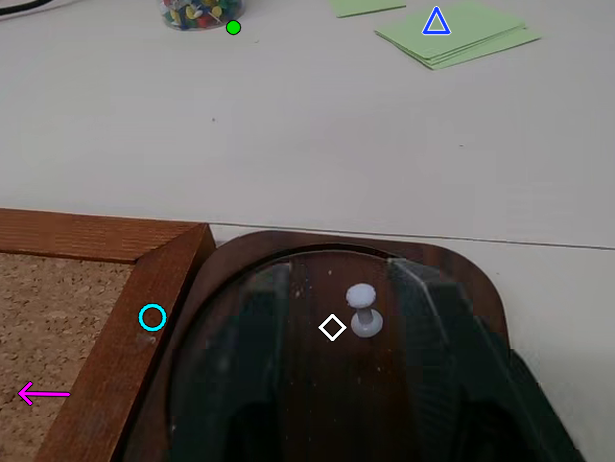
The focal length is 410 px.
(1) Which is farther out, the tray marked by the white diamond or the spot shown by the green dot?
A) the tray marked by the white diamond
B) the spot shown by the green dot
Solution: B
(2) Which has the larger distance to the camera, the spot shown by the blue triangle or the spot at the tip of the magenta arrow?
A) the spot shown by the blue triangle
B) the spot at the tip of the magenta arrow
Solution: A
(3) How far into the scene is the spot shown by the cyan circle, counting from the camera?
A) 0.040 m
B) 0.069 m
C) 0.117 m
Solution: C
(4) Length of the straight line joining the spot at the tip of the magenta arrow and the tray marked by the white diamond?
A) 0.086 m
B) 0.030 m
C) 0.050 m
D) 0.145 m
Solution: A
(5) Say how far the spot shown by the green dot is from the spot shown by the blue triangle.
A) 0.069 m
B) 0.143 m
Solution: B
